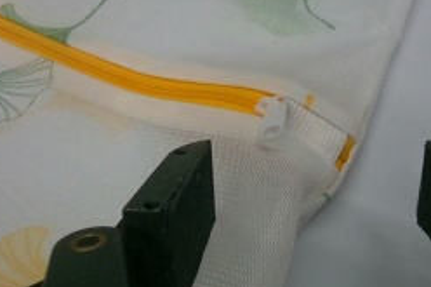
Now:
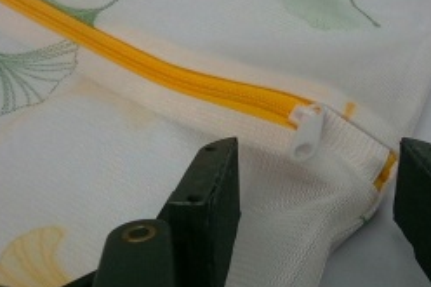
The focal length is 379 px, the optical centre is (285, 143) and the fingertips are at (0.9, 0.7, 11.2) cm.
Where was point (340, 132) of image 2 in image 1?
[302, 120]
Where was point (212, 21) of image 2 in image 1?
[180, 34]
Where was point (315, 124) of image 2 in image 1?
[279, 112]
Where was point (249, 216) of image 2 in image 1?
[222, 205]
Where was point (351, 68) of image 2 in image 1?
[312, 69]
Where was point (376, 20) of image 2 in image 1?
[331, 23]
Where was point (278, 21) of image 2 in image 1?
[242, 30]
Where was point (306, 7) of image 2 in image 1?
[266, 16]
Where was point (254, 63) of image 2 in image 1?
[222, 69]
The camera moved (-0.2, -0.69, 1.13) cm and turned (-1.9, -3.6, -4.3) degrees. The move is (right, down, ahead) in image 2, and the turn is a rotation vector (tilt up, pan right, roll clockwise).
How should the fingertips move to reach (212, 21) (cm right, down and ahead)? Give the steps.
Match in image 1: (180, 34)
Lens distortion: small
Without the rotation = (180, 34) rotated by (1.9, 3.6, 4.3) degrees = (213, 15)
Parallax in y = 15 - 21 = -6 px, too small to triangulate
Depth ≈ 17.0 cm
Right of the camera = (x - centre x) * depth / focal length = (212 - 285) * 17.0 / 379 = -3.3 cm
Down from the camera = (y - centre y) * depth / focal length = (21 - 143) * 17.0 / 379 = -5.5 cm
Offset = (right, down, depth) - fingertips = (-3.3, -5.5, 17.0) - (0.9, 0.7, 11.2) = (-4.2, -6.2, 5.8) cm
Between the fingers? no
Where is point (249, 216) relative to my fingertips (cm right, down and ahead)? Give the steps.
Match in image 1: (222, 205)
Lens distortion: small
Without the rotation = (222, 205) rotated by (1.9, 3.6, 4.3) degrees = (243, 188)
Parallax in y = 188 - 216 = -28 px
Pixels from centre = 188 - 143 = 45 px
Depth = (focal length * move down - pixels from centre * move ahead) / parallax = (379 * (-0.69) - 45 * 1.13) / (-28) = (-261.51 - 50.85) / (-28) = -312.36 / (-28) = 11.2 cm
Right of the camera = (x - centre x) * depth / focal length = (249 - 285) * 11.2 / 379 = -1.1 cm
Down from the camera = (y - centre y) * depth / focal length = (216 - 143) * 11.2 / 379 = 2.2 cm
Offset = (right, down, depth) - fingertips = (-1.1, 2.2, 11.2) - (0.9, 0.7, 11.2) = (-2.0, 1.5, 0.0) cm
Between the fingers? maybe
